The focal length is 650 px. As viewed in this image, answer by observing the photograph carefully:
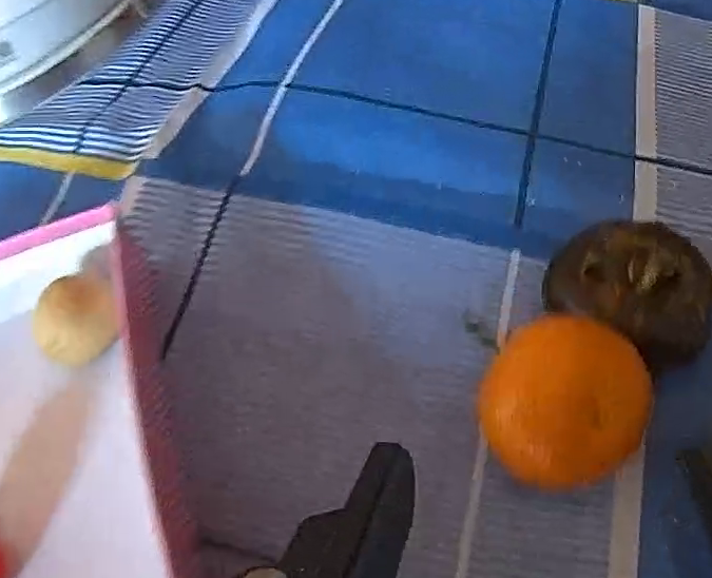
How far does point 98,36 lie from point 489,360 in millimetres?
230

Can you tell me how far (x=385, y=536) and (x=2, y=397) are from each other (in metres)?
0.148

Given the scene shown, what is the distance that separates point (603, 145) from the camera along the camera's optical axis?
215 millimetres

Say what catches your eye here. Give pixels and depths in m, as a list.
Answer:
- cloth (563, 401): 0.134 m

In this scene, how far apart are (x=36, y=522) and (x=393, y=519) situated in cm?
12.0

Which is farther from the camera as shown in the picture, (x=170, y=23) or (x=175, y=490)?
(x=170, y=23)

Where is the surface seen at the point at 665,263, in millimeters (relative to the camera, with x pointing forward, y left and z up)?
(160, -83, 7)

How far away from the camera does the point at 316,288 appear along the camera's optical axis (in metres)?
0.193

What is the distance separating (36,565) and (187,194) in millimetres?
127

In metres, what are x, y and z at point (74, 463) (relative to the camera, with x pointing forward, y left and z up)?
(0.169, 0.083, -0.048)

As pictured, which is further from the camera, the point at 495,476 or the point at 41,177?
the point at 41,177

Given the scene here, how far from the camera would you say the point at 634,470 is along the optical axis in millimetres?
155

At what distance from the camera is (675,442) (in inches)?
6.22

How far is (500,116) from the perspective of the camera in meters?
0.225

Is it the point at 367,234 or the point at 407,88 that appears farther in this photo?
the point at 407,88

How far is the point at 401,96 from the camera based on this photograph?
0.232 m

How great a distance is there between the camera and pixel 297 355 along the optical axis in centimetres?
18.2

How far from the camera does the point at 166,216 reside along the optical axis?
212 millimetres
